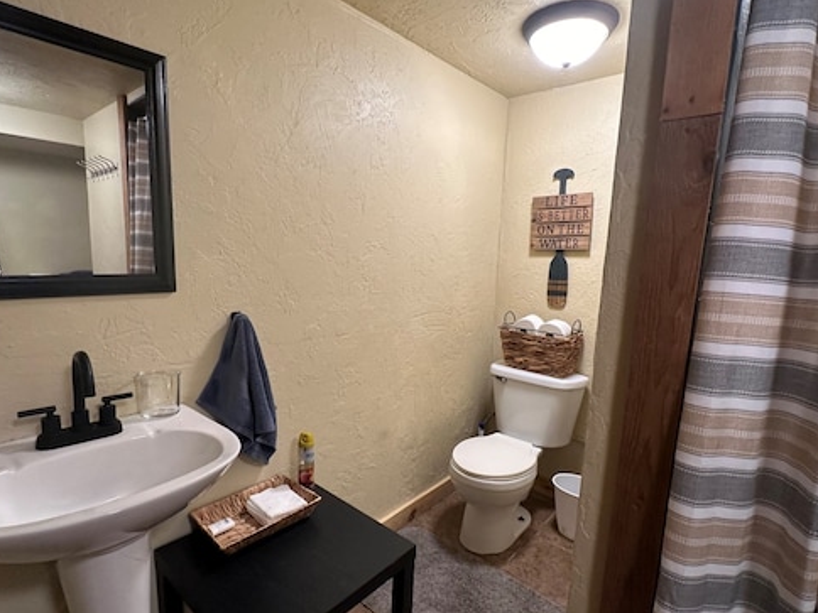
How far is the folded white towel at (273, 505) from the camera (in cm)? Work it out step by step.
Endpoints: (250, 515), (297, 493)
True span ≈ 16.5 cm
Span in pixels = √((297 - 250)² + (515 - 493)²) = 52 px
Focal length ≈ 420 px
Depth = focal length × true span / span in pixels = 420 × 16.5 / 52 = 133.3 cm
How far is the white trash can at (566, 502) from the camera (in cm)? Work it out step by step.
Endpoints: (569, 472), (563, 537)
True span ≈ 30.8 cm
Span in pixels = √((569 - 563)² + (537 - 472)²) = 65 px
Depth = focal length × true span / span in pixels = 420 × 30.8 / 65 = 199.0 cm
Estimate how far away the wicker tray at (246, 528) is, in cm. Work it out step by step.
Endpoints: (210, 541), (314, 490)
True span ≈ 35.3 cm
Span in pixels = √((314 - 210)² + (541 - 490)²) = 116 px
Depth = focal length × true span / span in pixels = 420 × 35.3 / 116 = 127.8 cm
